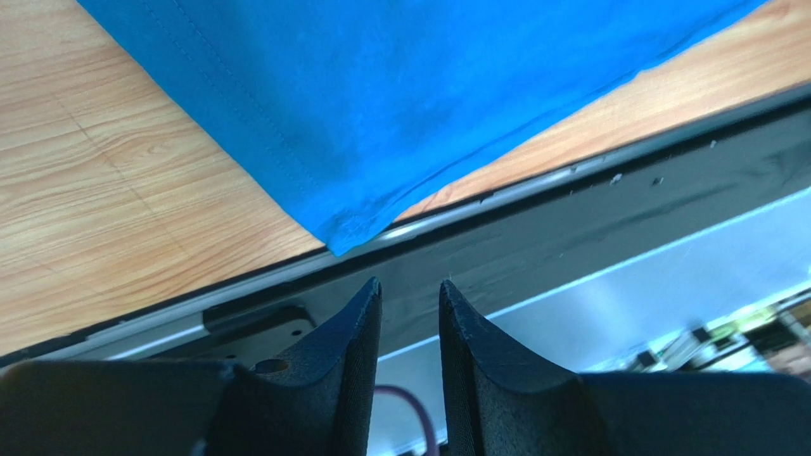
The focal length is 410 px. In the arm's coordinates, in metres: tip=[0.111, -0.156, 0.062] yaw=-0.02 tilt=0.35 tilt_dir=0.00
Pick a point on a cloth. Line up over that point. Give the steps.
Cloth: pixel (362, 97)
Spot straight below the gripper: (367, 184)
Gap right in the picture ≈ 0.001 m
Gap up in the picture ≈ 0.044 m
Picture right, in the arm's axes = (cos(yaw), sin(yaw)) = (cos(-0.02), sin(-0.02)) = (1.000, -0.020)
Picture up, in the arm's axes = (-sin(yaw), cos(yaw)) = (0.020, 1.000)
Move = gap right × picture right + gap up × picture up = 0.001 × (1.000, -0.020) + 0.044 × (0.020, 1.000) = (0.002, 0.044) m
Target = tip + move = (0.111, -0.156) + (0.002, 0.044) = (0.113, -0.112) m
Length of the move = √(0.002² + 0.044²) = 0.044 m
Lined up before moving (within 0.02 m)? 0.044 ≥ 0.02, so no
